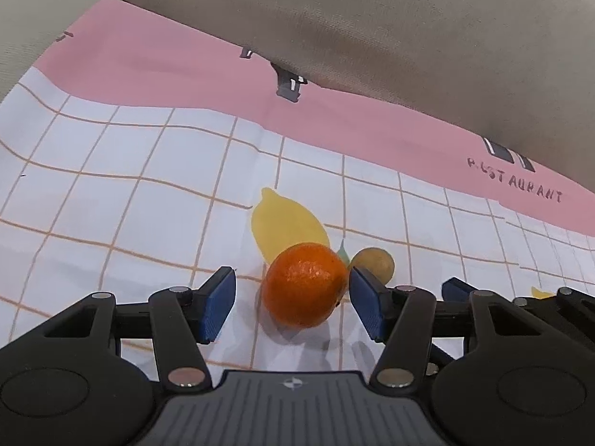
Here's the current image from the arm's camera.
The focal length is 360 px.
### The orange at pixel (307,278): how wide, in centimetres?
approximately 3.6 centimetres

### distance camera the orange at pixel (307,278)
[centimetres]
approximately 15.8 centimetres

